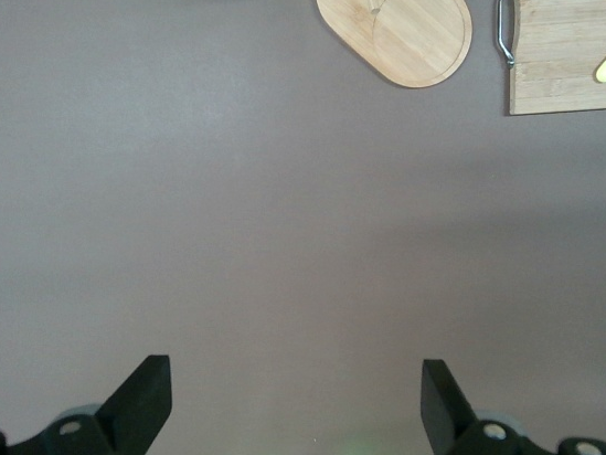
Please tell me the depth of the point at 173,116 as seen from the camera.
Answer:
Its depth is about 58.5 centimeters.
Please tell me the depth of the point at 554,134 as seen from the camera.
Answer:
Its depth is about 56.7 centimeters.
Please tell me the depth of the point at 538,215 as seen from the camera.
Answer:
Its depth is about 59.2 centimeters.
